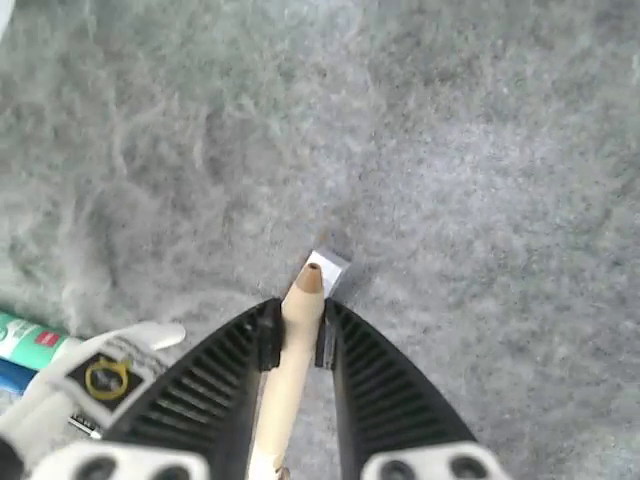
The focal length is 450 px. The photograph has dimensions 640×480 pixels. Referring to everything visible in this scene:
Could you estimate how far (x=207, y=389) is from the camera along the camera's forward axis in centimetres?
9.4

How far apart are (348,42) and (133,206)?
0.12m

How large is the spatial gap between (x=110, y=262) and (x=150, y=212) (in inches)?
1.33

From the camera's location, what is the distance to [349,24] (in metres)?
0.17

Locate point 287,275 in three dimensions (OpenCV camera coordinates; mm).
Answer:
(-20, 16, 212)

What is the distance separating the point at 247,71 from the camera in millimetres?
182

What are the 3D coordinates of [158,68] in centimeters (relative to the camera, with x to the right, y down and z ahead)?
(-7.0, -7.0, 18.4)

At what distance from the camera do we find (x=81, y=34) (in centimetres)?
18.1

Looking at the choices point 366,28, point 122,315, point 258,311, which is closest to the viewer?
point 258,311

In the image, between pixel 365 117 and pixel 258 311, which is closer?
pixel 258 311

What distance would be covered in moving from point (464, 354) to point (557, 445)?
0.243 feet

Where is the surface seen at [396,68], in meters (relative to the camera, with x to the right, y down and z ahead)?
(0.026, -0.068, 0.178)

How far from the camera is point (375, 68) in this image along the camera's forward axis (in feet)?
0.59

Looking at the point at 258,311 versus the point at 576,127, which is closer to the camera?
the point at 258,311

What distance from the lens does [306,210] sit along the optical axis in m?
0.20

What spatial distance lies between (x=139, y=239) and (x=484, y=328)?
0.17 meters

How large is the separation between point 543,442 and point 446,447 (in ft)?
0.63

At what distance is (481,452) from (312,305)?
0.195 feet

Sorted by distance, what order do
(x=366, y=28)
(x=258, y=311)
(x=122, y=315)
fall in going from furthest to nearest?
(x=122, y=315) > (x=366, y=28) > (x=258, y=311)

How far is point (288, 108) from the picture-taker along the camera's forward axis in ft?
0.61

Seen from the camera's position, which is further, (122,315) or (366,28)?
(122,315)

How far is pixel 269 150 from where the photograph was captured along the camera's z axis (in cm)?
19.2

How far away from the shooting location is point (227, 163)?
0.20 metres
